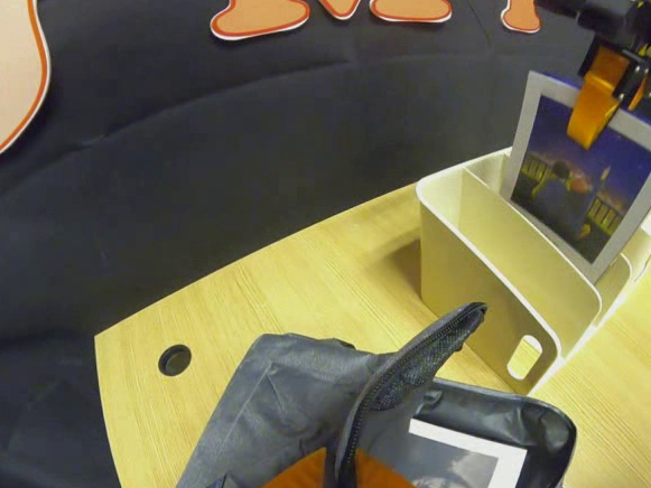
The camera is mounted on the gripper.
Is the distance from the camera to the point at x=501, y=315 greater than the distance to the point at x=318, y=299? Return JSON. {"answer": false}
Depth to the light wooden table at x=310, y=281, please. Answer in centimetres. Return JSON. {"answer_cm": 55.9}
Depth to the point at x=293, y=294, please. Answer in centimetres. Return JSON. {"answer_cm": 54.4}
